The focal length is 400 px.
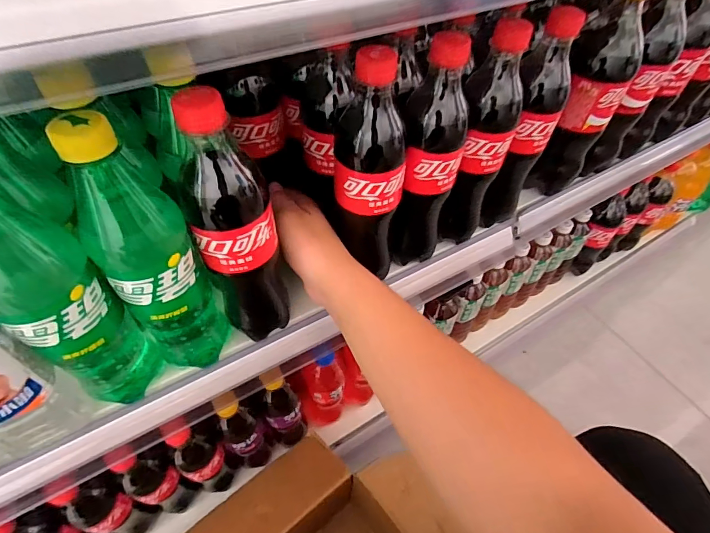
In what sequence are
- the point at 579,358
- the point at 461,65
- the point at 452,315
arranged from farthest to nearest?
the point at 579,358, the point at 452,315, the point at 461,65

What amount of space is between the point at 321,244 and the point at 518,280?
55.2 cm

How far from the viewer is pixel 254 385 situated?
1.737 feet

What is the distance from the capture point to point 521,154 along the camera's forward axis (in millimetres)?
412

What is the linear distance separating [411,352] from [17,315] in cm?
26.4

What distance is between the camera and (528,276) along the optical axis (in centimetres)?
78.8

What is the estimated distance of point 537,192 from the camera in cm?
56.5

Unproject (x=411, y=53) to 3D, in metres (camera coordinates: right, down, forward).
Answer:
(0.050, -0.187, 0.350)

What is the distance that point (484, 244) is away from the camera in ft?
1.732

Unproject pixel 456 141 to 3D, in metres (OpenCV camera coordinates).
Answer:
(0.088, -0.109, 0.344)

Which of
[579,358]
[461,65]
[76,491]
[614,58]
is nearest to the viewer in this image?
[461,65]

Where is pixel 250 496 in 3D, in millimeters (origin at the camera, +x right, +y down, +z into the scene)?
(-160, 351, 616)

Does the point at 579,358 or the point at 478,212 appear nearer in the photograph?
the point at 478,212

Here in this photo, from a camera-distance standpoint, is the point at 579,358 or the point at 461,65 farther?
the point at 579,358

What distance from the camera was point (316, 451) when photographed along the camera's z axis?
64.5 cm

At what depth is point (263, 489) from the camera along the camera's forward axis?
0.621m

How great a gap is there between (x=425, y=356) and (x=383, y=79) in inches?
8.29

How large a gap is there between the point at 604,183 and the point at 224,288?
0.613 meters

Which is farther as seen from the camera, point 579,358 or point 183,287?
point 579,358

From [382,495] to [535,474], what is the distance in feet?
1.233

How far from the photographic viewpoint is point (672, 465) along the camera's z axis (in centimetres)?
39.1

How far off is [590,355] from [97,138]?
45.11 inches

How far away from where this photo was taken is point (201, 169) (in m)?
0.260
